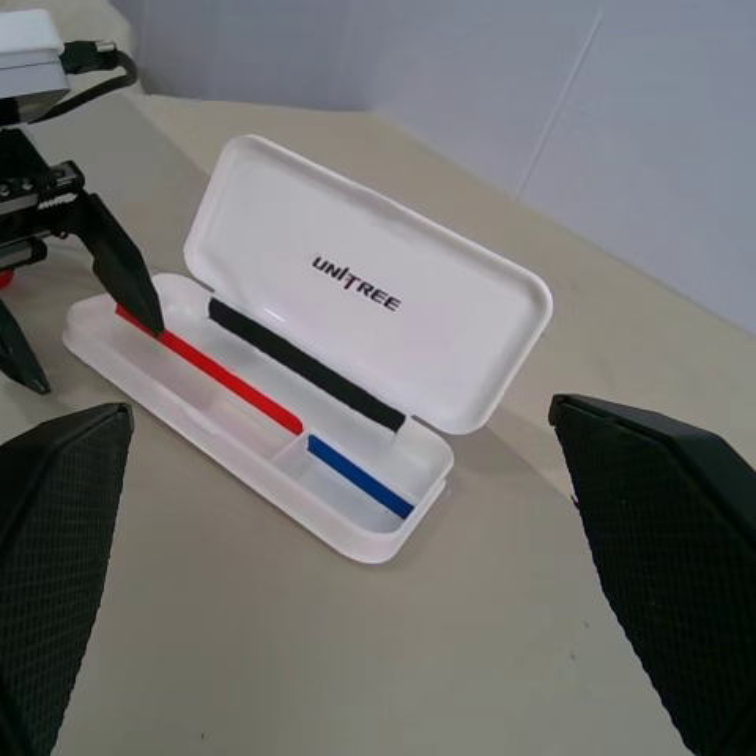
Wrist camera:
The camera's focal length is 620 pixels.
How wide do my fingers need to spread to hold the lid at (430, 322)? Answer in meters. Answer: About 0.090 m.
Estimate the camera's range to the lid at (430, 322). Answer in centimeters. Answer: About 30.1 cm.
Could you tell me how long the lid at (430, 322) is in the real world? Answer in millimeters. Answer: About 185 mm.
